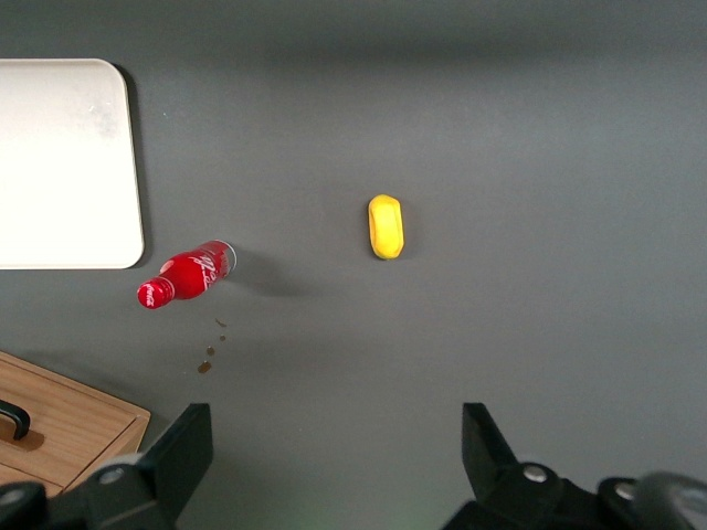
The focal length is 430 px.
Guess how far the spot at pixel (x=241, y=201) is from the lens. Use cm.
56.9
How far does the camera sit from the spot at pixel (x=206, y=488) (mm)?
655
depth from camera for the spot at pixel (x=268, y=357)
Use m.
0.613
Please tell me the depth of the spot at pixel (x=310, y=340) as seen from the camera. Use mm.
608
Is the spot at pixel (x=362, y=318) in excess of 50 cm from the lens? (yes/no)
yes
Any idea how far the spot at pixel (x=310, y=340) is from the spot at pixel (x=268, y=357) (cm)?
6.6
